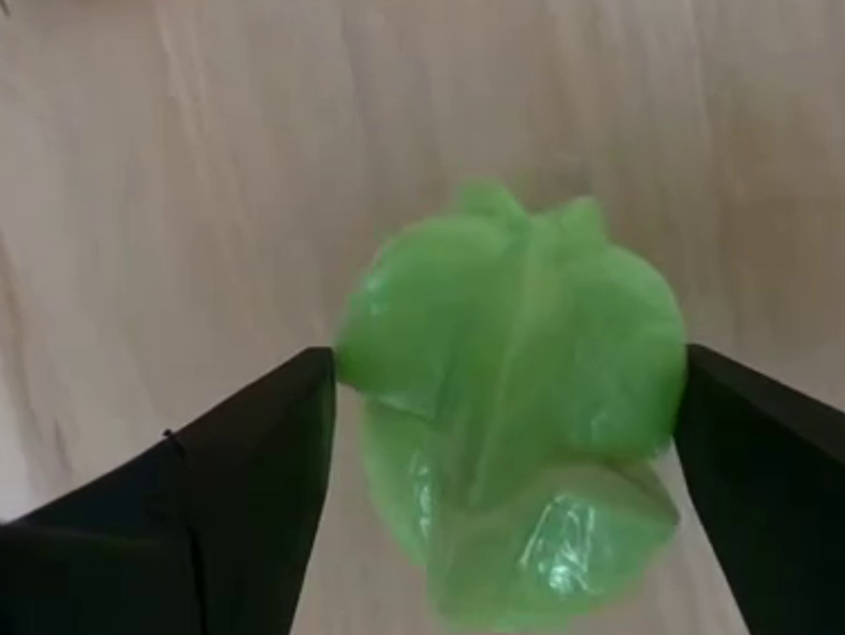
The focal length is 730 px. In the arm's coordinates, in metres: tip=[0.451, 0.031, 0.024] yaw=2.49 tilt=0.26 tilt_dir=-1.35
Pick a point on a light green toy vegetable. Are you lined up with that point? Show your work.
Light green toy vegetable: pixel (513, 336)
Where the gripper would land: (499, 375)
Gap right in the picture ≈ 0.002 m
Gap up in the picture ≈ 0.009 m
Picture right, in the arm's axes = (cos(yaw), sin(yaw)) = (cos(2.49), sin(2.49)) = (-0.795, 0.606)
Picture up, in the arm's axes = (-sin(yaw), cos(yaw)) = (-0.606, -0.795)
Move = gap right · picture right + gap up · picture up = 0.002 · (-0.795, 0.606) + 0.009 · (-0.606, -0.795) = (-0.007, -0.006) m
Goal = tip + move = (0.451, 0.031) + (-0.007, -0.006) = (0.444, 0.025) m
Length of the move = √((-0.007)² + (-0.006)²) = 0.009 m
Lined up (within 0.02 m)? 0.009 < 0.02, so yes
